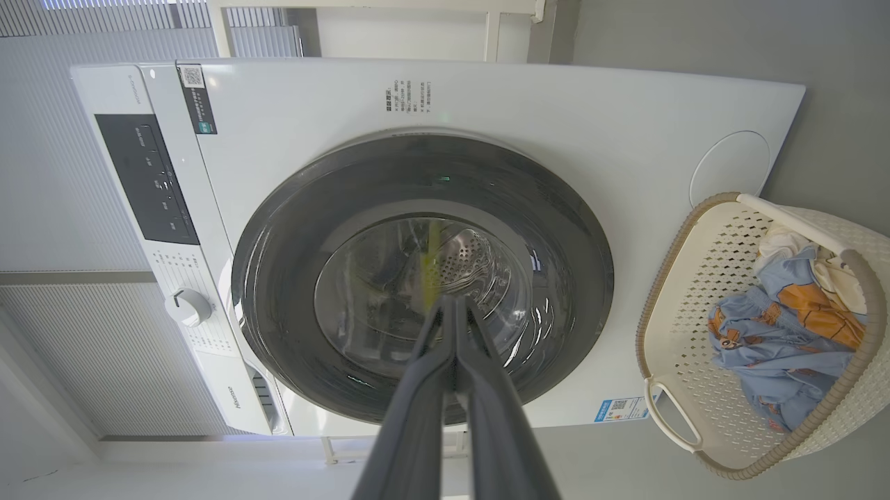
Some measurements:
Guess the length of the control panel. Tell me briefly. The real-world length of the control panel comes to approximately 14.7 cm.
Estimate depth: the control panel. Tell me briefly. From where the picture was taken, the control panel is about 37.4 cm away.
